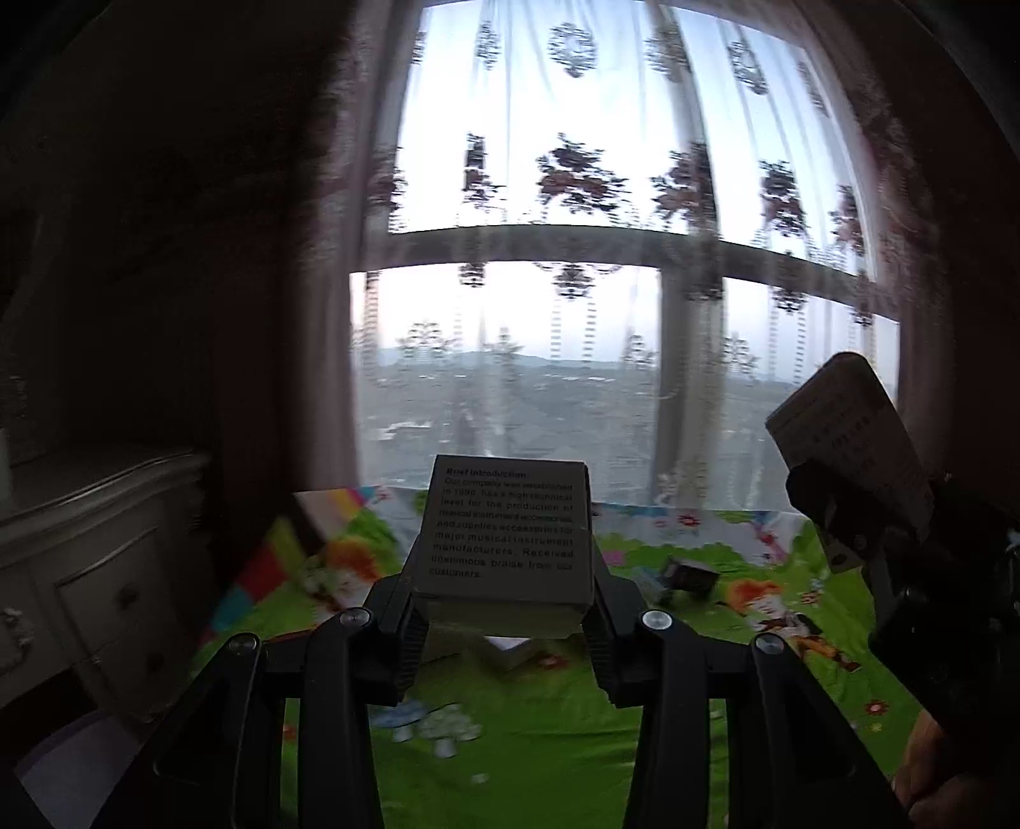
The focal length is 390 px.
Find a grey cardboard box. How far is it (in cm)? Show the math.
Location: (507, 532)
Edges: (414, 542), (593, 552)
Size in pixels = sqrt((593 - 414)^2 + (552 - 542)^2) = 179 px
Real size ≈ 4.3 cm
Distance from the camera = focal length * real size / size in pixels = 390 * 4.3 / 179 = 9.4 cm
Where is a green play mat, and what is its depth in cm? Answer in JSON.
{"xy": [542, 747], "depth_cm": 26.4}
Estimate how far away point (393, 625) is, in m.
0.076
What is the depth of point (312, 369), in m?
0.526
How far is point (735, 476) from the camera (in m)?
0.709
